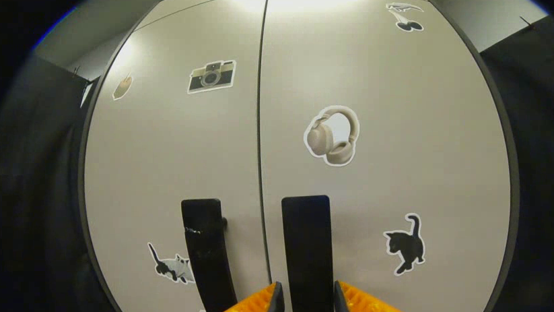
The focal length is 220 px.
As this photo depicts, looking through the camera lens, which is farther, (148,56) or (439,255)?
(148,56)

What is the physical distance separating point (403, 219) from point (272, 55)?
0.20 metres

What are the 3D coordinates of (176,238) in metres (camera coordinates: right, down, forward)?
(-0.096, 0.082, 0.171)

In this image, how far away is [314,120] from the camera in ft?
0.56

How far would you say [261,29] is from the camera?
0.20 m

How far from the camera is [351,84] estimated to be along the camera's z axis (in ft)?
0.56

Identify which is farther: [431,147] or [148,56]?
[148,56]

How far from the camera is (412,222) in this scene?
0.459 feet

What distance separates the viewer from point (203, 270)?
0.12 meters

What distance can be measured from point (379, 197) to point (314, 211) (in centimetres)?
6.3

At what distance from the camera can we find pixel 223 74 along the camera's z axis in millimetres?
193

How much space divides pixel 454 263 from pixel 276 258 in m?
0.16

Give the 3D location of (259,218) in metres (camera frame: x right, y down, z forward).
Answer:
(-0.014, 0.055, 0.162)

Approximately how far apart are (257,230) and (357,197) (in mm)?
83

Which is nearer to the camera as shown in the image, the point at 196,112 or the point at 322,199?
the point at 322,199

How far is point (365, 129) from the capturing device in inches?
6.32

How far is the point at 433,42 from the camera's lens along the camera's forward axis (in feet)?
0.55

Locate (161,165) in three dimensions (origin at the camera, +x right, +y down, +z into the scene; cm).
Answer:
(-11.1, 0.6, 18.6)

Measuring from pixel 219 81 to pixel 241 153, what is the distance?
8.5 centimetres

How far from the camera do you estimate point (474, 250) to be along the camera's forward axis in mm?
120

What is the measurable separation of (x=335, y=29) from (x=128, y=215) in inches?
12.13
